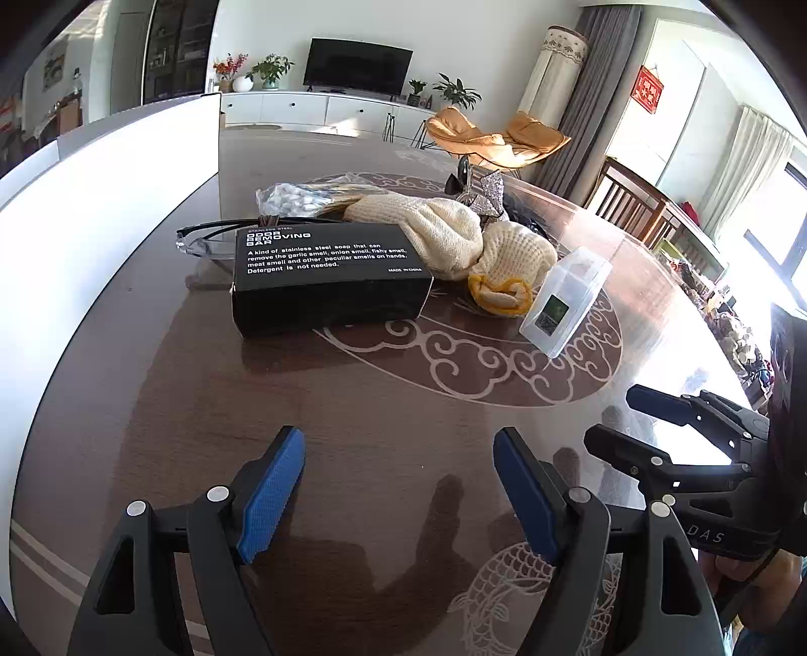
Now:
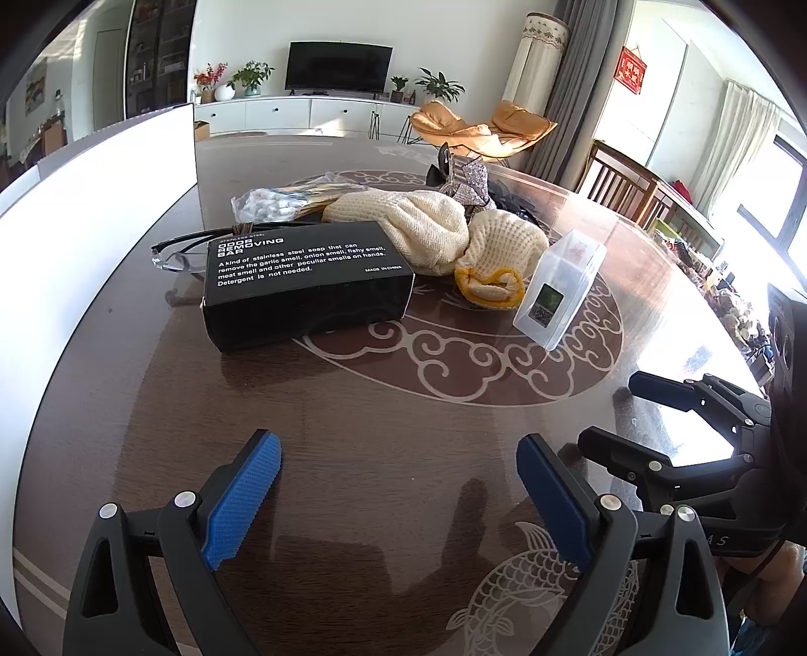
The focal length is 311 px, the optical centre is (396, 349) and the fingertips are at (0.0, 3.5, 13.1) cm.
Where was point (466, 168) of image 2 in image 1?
[484, 180]
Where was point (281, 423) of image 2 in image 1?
[301, 408]
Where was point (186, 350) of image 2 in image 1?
[205, 333]
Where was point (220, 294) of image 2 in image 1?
[250, 281]
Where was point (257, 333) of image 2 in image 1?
[281, 321]
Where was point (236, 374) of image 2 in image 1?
[257, 358]
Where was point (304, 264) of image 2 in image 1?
[331, 260]
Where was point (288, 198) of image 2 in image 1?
[313, 195]
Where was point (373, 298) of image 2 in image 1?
[391, 297]
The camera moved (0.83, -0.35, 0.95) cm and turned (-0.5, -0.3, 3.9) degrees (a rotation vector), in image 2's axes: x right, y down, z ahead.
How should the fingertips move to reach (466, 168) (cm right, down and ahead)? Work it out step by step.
In image 1: (484, 180)
Lens distortion: too large to triangulate
Depth by eye: about 19.7 cm
Right of the camera: about 5.2 cm
Down from the camera: about -13.3 cm
From the fingertips = (right, down, depth) - fingertips = (5.2, -13.3, 19.7) - (0.0, 3.5, 13.1) = (5.2, -16.8, 6.6) cm
Between the fingers? no
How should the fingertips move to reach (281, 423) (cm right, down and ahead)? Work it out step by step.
In image 1: (301, 408)
Lens distortion: too large to triangulate
Depth by eye: about 12.0 cm
Right of the camera: about -4.8 cm
Down from the camera: about 3.1 cm
From the fingertips = (right, down, depth) - fingertips = (-4.8, 3.1, 12.0) - (0.0, 3.5, 13.1) = (-4.8, -0.4, -1.1) cm
Between the fingers? maybe
